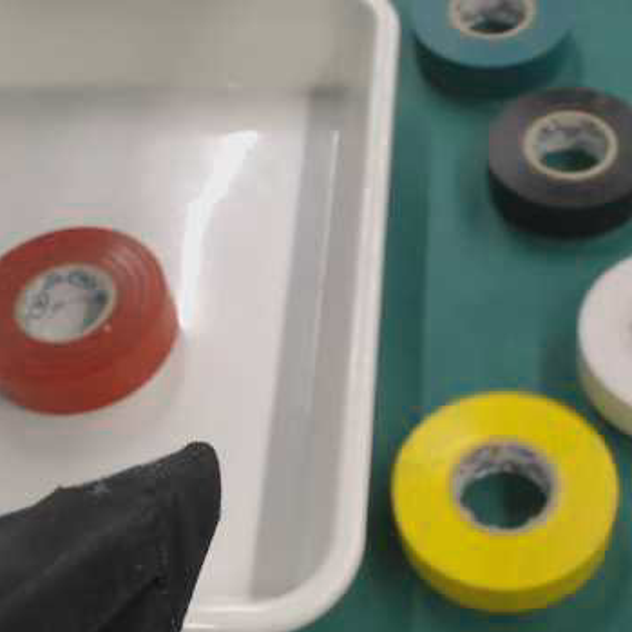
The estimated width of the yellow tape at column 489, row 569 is 7.3 centimetres.
